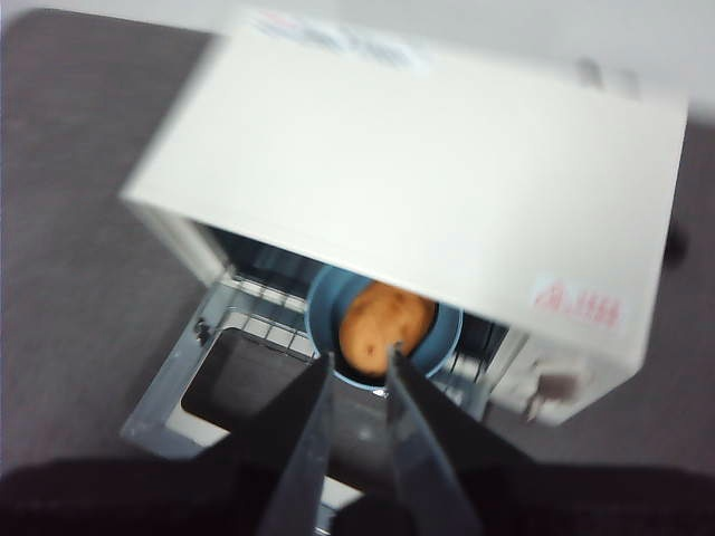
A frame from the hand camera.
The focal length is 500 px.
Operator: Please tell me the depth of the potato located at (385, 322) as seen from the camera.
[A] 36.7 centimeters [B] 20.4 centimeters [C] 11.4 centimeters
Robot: [A] 36.7 centimeters
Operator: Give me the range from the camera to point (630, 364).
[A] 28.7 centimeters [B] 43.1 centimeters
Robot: [A] 28.7 centimeters
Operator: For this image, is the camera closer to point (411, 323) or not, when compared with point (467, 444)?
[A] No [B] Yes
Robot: [A] No
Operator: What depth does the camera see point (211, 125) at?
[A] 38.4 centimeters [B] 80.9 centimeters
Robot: [A] 38.4 centimeters
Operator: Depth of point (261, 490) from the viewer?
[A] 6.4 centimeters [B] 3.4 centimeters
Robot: [A] 6.4 centimeters
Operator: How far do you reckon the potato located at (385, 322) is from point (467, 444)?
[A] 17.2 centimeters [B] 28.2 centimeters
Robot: [B] 28.2 centimeters
